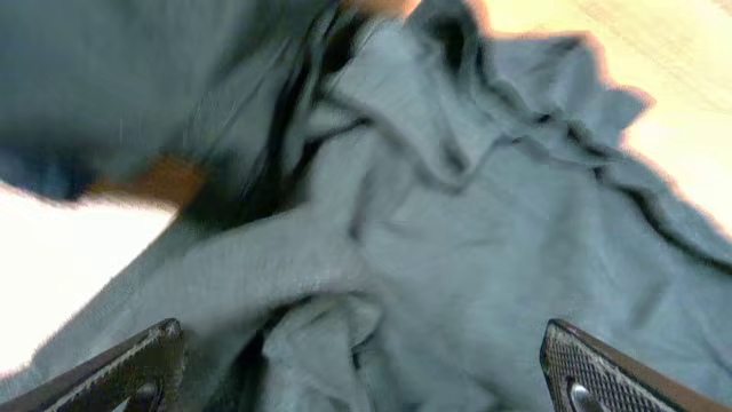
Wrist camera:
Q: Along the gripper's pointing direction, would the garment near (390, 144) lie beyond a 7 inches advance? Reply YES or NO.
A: NO
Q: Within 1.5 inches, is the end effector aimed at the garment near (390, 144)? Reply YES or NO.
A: YES
